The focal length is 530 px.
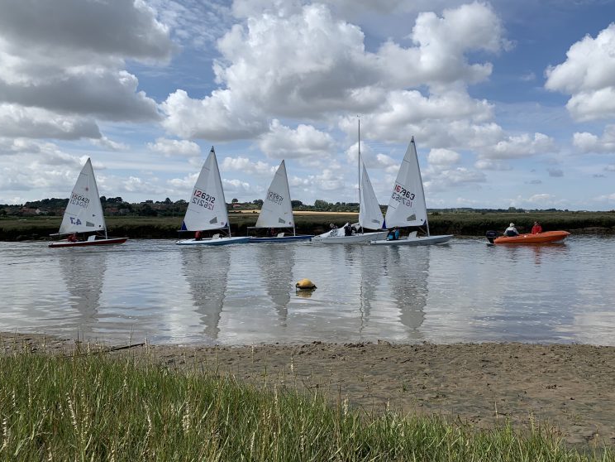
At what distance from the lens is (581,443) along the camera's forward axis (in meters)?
6.03

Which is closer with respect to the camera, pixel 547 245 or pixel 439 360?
pixel 439 360

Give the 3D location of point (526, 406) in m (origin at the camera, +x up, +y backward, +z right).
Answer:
(-2.49, -7.46, 3.12)

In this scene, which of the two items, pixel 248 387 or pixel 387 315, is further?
pixel 387 315

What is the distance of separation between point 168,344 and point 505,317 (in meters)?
9.69

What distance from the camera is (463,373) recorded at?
30.2 ft

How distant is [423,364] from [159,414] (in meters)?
5.98

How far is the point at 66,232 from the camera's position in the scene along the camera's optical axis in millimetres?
50240

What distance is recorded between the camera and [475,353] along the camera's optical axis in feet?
35.3

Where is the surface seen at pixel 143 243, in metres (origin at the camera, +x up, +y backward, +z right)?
(-1.40, -57.30, -17.85)

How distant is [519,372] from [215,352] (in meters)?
5.87

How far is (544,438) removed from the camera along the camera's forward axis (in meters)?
5.28

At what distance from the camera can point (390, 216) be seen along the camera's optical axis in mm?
47173

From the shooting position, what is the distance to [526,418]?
22.5 feet

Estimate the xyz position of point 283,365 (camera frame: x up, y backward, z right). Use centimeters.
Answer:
(-248, -972, -44)

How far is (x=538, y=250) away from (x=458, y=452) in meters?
42.0

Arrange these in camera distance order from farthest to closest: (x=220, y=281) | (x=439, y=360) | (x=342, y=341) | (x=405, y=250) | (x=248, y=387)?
(x=405, y=250) > (x=220, y=281) > (x=342, y=341) > (x=439, y=360) > (x=248, y=387)

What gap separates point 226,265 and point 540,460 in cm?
2987

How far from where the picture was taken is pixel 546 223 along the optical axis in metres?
68.2

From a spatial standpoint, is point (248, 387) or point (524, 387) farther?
point (524, 387)

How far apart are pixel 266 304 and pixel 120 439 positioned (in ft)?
44.3

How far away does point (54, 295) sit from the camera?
2075cm

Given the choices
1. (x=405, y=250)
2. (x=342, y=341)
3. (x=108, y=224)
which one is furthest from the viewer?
(x=108, y=224)
